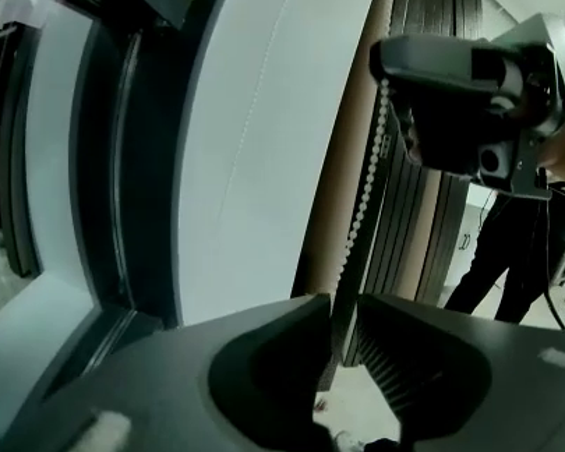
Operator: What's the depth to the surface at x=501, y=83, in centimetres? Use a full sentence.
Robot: The z-distance from the camera to the surface at x=501, y=83 is 6.5 centimetres.
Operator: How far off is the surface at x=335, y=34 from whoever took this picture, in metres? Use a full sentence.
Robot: The camera is separated from the surface at x=335, y=34 by 0.261 metres.
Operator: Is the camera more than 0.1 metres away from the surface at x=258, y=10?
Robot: yes
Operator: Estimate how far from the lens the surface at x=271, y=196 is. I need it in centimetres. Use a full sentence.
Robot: Seen from the camera, the surface at x=271, y=196 lies at a depth of 39.1 centimetres.
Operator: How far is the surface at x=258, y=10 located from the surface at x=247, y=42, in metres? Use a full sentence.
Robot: From the surface at x=258, y=10 to the surface at x=247, y=42 it is 0.062 metres.
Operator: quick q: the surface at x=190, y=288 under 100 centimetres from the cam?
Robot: yes
